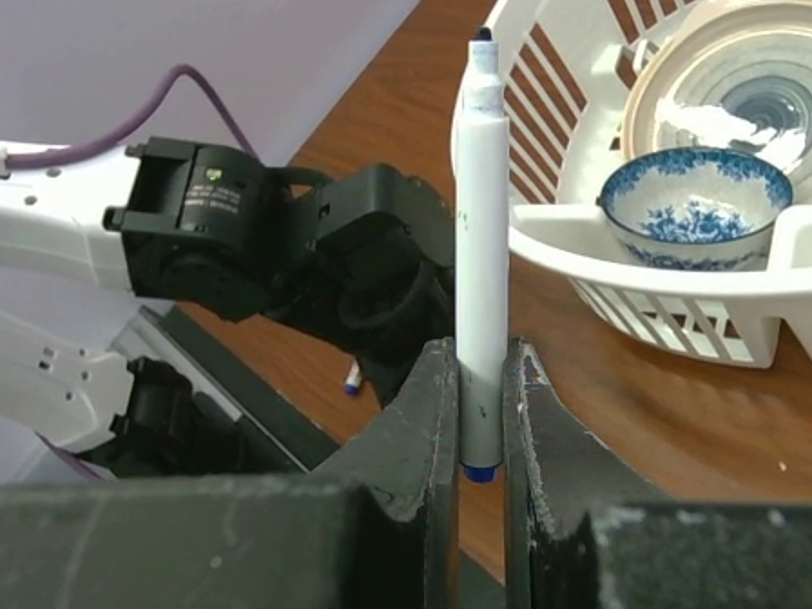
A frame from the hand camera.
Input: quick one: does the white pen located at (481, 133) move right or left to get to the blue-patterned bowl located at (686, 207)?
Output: right
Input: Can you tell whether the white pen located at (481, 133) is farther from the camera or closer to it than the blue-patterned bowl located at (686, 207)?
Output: closer
